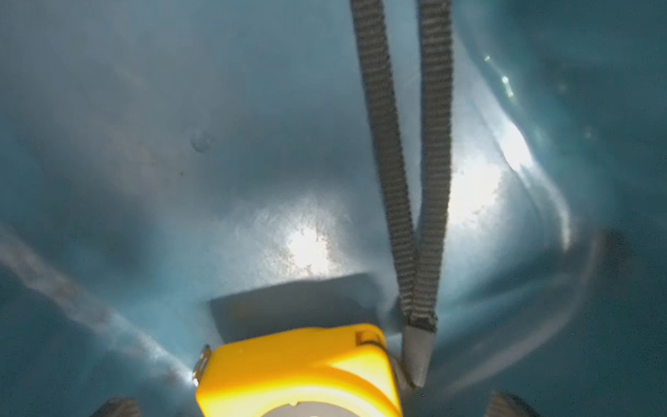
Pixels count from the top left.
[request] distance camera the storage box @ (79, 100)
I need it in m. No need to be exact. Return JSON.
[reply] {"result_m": 0.09}
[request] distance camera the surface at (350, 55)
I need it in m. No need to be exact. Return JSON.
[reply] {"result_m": 0.09}
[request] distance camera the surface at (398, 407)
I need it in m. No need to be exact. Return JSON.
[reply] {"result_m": 0.11}
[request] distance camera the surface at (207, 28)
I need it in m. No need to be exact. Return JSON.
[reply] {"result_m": 0.08}
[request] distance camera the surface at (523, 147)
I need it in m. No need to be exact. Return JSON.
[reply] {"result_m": 0.11}
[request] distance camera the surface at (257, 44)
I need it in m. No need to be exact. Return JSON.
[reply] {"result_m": 0.09}
